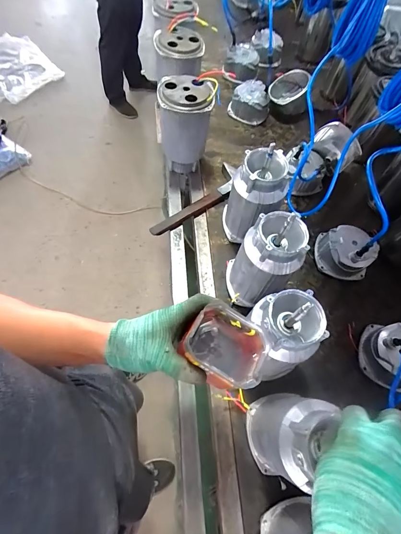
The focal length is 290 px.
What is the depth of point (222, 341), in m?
0.326
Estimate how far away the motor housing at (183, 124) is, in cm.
76.5
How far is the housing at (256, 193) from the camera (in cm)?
67.4
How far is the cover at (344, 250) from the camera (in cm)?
71.7
